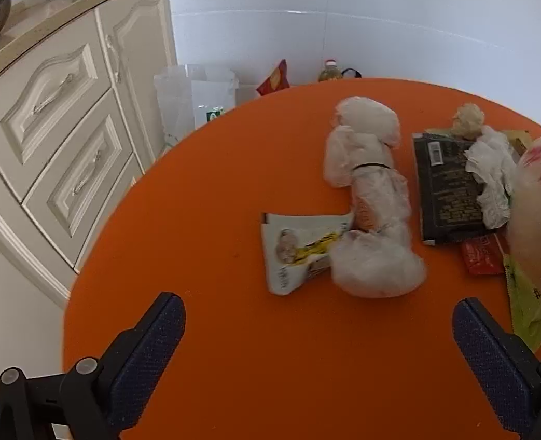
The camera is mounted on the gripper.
Give me the depth of the spot at pixel column 515, row 46.
Options: 36.9 cm | 11.2 cm | 20.3 cm | 67.1 cm
-> 67.1 cm
How far back from the lens is the spot at pixel column 531, row 34?
Options: 121.5 cm | 61.4 cm
-> 61.4 cm
Let me know the depth of the spot at pixel column 438, row 7.
Options: 49.1 cm | 71.0 cm
-> 71.0 cm
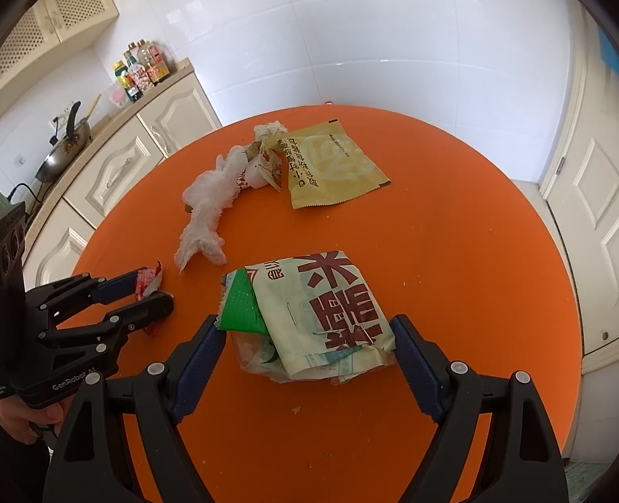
Give me the depth of the spot at pixel column 114, row 178.
Options: 235.5 cm | 95.9 cm | 61.2 cm | 150.3 cm
-> 61.2 cm
How far back from the lens is the spot at pixel column 487, row 358?
Options: 9.6 cm | 13.7 cm
-> 9.6 cm
Let me know the depth of the spot at pixel column 211, row 402.
Options: 24.7 cm | 11.9 cm
-> 11.9 cm
